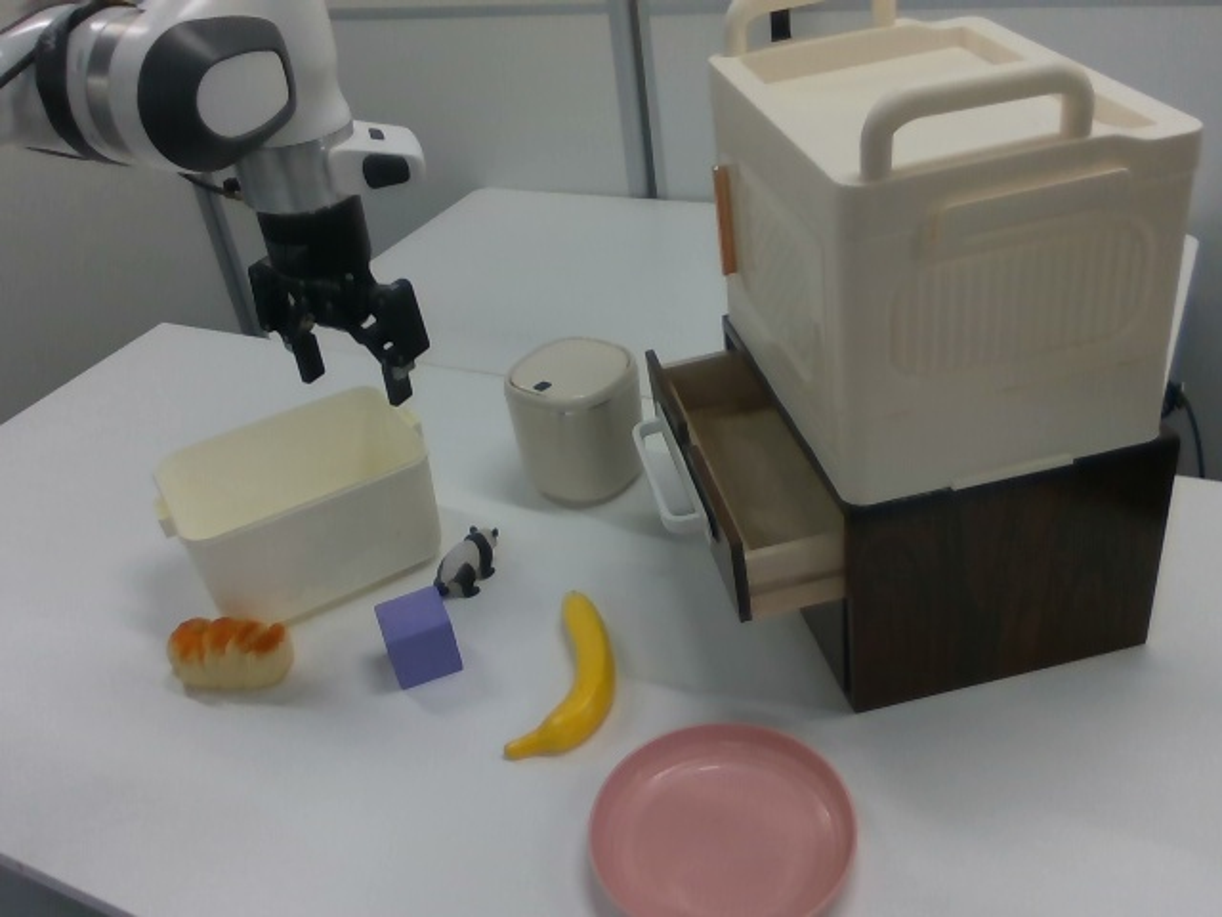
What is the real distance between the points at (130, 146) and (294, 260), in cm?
15.4
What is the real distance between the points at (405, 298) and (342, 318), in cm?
5.3
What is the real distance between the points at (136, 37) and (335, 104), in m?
0.147
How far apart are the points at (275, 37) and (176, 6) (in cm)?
6.1
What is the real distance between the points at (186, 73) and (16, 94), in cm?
12.5
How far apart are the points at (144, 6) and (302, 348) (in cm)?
30.2
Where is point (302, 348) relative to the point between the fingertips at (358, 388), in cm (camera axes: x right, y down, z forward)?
-4.4, -3.2, -0.2
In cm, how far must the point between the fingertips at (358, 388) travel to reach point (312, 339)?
5.6
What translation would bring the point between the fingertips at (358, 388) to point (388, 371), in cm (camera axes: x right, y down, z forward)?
3.4, -1.0, -4.8
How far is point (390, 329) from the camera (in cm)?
85.9
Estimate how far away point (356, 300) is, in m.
0.862
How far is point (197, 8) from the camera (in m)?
0.693
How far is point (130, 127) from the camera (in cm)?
68.6
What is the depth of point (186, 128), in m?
0.687
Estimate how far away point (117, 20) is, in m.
0.695
